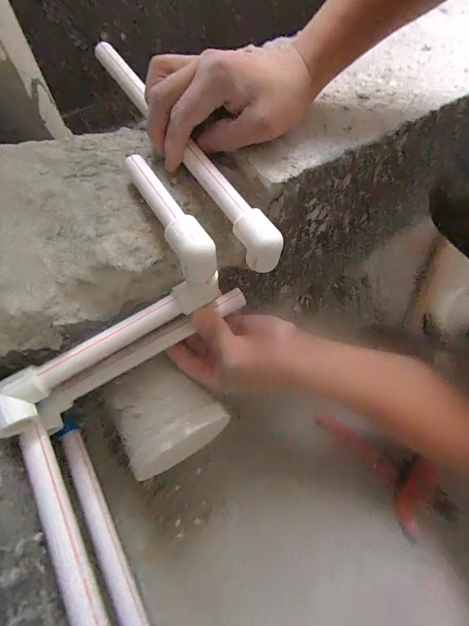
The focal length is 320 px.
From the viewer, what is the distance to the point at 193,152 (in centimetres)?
27.6

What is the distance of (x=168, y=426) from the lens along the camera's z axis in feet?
1.032

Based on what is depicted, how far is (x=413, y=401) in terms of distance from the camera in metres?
0.351

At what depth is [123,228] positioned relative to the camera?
0.274m

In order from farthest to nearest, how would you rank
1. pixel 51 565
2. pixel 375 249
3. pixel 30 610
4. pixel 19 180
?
1. pixel 375 249
2. pixel 19 180
3. pixel 51 565
4. pixel 30 610

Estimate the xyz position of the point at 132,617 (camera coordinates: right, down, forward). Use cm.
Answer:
(-8.6, 25.0, 29.1)

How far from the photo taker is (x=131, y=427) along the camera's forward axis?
33.0 centimetres

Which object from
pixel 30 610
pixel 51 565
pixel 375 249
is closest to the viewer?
pixel 30 610

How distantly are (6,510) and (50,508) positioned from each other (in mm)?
31

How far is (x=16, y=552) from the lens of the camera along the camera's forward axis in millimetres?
222

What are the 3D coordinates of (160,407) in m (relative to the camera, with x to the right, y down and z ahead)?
(-0.073, 0.089, 0.324)

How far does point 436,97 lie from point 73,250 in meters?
0.391

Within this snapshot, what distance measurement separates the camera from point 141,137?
0.306m

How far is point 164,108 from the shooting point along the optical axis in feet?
0.844

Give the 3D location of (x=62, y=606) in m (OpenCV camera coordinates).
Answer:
(-0.117, 0.195, 0.234)

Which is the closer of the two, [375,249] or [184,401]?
[184,401]

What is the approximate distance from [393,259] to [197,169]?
0.446m

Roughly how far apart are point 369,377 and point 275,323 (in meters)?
0.117

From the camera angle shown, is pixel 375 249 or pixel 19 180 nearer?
pixel 19 180

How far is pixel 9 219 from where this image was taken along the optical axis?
263 mm

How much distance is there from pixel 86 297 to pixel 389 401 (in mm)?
318

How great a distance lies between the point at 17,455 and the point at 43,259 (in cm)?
15.9

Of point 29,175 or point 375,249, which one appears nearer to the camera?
point 29,175
